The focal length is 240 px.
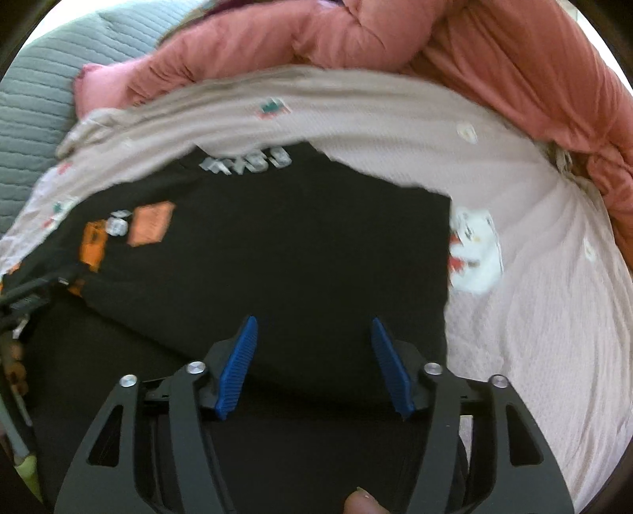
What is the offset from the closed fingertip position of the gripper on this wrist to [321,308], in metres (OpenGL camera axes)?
(0.003, 0.009, -0.007)

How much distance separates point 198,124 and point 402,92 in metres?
0.322

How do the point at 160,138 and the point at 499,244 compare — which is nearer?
the point at 499,244

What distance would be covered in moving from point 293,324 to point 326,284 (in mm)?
32

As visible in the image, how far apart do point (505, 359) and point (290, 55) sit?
519mm

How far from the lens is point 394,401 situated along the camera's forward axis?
0.075 m

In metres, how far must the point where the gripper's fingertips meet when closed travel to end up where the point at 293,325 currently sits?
0.013

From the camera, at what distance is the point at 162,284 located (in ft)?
0.483

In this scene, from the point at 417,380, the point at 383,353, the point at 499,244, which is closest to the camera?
the point at 417,380

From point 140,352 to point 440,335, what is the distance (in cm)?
18.3

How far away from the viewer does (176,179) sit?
0.216m

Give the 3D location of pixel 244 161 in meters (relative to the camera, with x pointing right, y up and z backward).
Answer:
(-0.070, 0.099, -0.223)

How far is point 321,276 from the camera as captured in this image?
0.149 meters

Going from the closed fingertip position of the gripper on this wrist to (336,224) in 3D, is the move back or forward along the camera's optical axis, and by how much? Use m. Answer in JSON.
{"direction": "forward", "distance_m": 0.042}

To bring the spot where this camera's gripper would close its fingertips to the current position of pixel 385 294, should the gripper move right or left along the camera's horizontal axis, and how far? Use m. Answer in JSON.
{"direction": "right", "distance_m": 0.041}

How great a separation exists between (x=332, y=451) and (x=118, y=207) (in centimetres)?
29.4

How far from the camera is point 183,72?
0.323 meters

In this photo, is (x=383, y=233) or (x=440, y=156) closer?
(x=383, y=233)

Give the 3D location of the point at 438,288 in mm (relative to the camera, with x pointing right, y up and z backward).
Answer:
(78, -17, -137)

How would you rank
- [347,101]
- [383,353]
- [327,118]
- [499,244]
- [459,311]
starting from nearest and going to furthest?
[383,353] < [459,311] < [499,244] < [327,118] < [347,101]

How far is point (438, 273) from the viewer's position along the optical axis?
143 mm

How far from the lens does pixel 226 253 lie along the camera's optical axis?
0.160 m

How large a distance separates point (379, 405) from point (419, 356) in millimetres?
42

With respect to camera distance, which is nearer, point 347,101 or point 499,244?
point 499,244

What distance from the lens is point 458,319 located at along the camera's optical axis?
0.137 m

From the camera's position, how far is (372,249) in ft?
0.516

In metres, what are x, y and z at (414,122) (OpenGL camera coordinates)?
(0.135, 0.186, -0.269)
